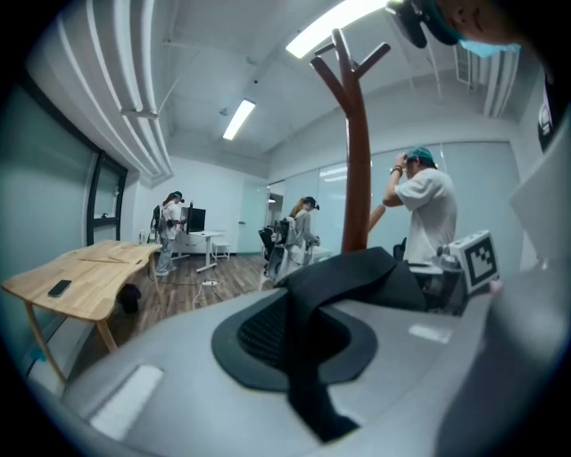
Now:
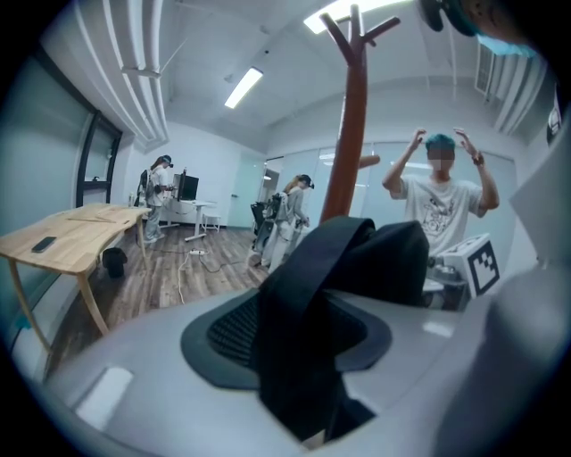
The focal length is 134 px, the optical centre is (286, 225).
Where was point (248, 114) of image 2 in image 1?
[246, 143]
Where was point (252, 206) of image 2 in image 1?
[260, 232]
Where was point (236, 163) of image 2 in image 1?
[240, 191]
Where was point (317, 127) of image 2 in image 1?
[313, 147]
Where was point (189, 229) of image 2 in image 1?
[200, 260]
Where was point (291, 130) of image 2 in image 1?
[289, 154]
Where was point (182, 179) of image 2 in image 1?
[190, 212]
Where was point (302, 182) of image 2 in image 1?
[306, 204]
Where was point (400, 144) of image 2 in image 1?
[396, 151]
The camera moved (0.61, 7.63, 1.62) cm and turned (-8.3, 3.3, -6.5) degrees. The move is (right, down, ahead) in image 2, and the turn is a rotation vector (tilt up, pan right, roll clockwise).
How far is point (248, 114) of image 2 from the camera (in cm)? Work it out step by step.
Same point in image 1: (246, 143)
Lens distortion: too large to triangulate
Depth: about 330.3 cm
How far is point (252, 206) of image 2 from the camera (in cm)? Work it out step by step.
Same point in image 1: (260, 232)
Lens distortion: small
Without the rotation = (260, 232) rotated by (8.3, -3.3, 6.5) degrees = (252, 209)
Shift in y = 209 - 206 = 3 px, too small to triangulate
Depth: about 290.2 cm
